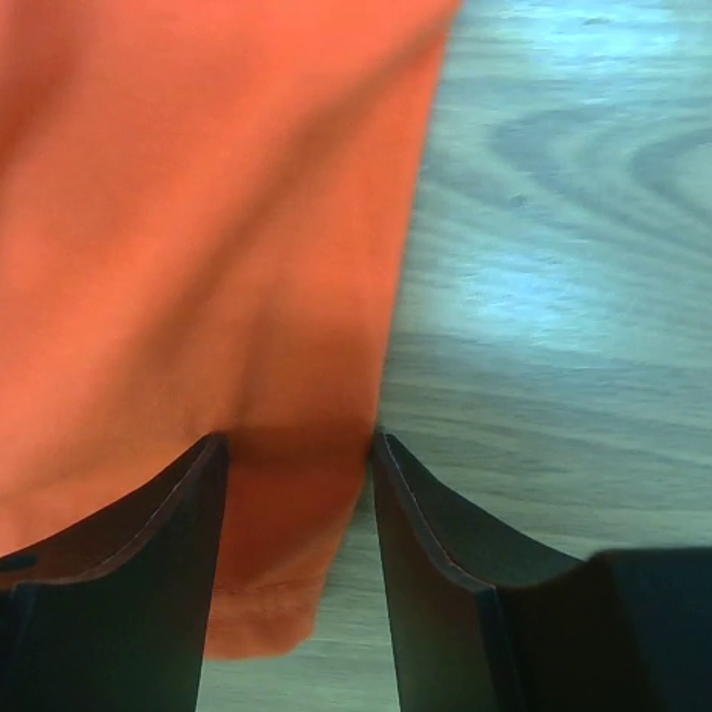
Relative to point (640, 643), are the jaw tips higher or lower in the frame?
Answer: The jaw tips are higher in the frame.
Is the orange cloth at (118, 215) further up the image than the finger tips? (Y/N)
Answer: Y.
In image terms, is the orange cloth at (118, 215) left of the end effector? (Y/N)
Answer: Y.
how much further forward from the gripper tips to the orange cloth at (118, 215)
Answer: 3.0 cm or so.
